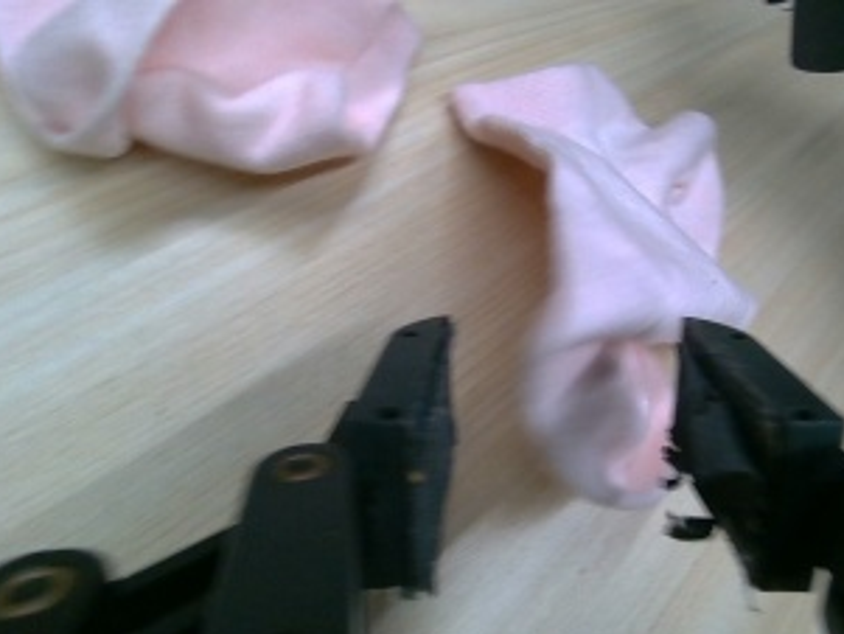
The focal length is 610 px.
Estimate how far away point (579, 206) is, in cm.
11.0
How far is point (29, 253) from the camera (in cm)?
10.8
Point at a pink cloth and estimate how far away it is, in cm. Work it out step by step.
Position in the image: (253, 85)
Edge pixels: (7, 86), (402, 86)
Span in the image = 402 - 7 = 395 px
Real span ≈ 8.0 cm
Depth = focal length × real span / span in the image = 610 × 8.0 / 395 = 12.4 cm
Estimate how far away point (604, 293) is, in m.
0.100
